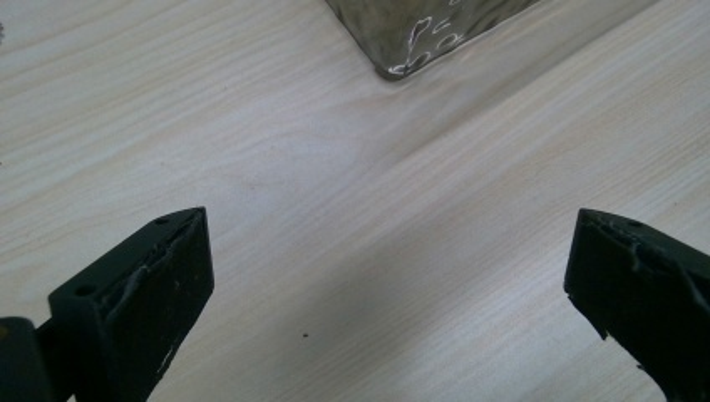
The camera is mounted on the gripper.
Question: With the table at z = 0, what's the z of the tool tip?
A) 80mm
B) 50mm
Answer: B) 50mm

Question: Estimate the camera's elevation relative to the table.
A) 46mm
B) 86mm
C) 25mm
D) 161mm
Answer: D) 161mm

